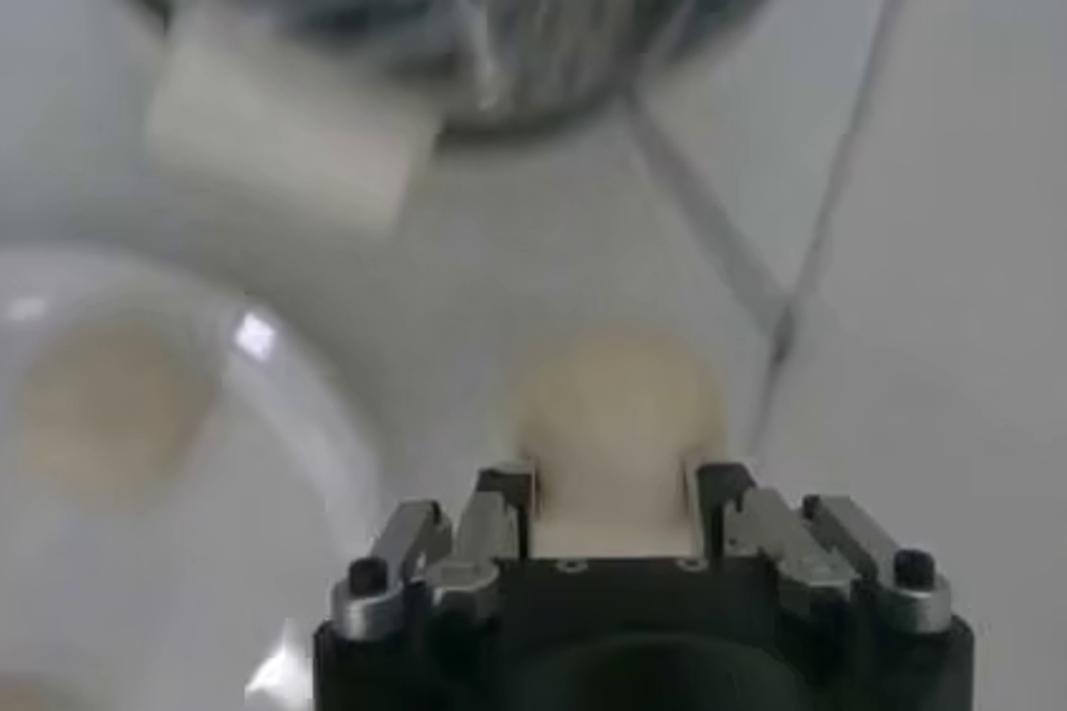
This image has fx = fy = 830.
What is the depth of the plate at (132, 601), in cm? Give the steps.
Real size ≈ 21.0 cm
Edge pixels: (71, 250), (71, 689)
Apparent size = 689 − 250 = 439 px
Depth = focal length × real size ÷ apparent size = 830 × 21.0 ÷ 439 = 39.7 cm
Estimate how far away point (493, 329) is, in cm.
49.2
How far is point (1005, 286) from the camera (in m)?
0.669
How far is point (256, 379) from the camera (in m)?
0.426
